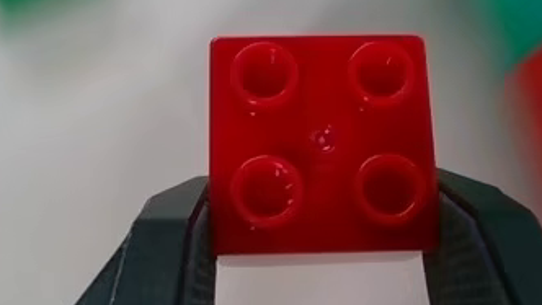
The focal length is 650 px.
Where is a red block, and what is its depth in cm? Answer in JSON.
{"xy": [325, 144], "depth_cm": 9.2}
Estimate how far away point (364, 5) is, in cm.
18.3
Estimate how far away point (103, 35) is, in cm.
17.9
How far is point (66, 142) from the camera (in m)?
0.16
